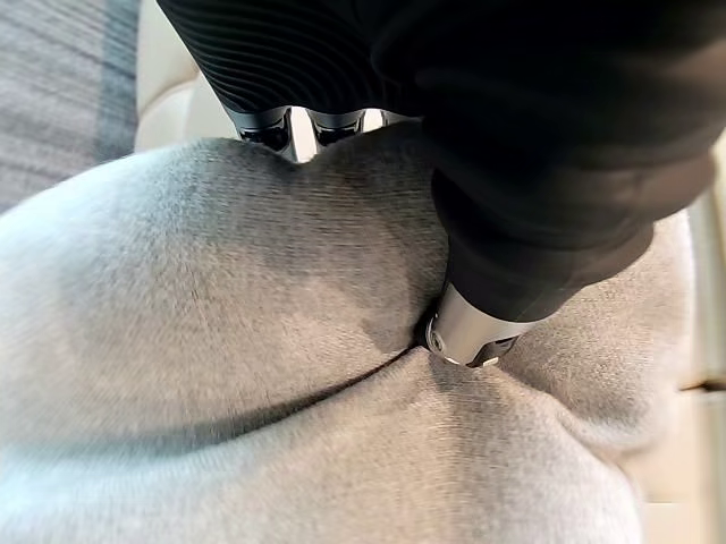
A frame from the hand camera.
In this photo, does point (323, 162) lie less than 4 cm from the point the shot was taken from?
nope
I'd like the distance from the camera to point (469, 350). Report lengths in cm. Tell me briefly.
Close to 9 cm.
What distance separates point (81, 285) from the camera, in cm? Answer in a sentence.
The camera is 8 cm from point (81, 285).
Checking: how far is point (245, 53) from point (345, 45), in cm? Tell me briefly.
Close to 2 cm.
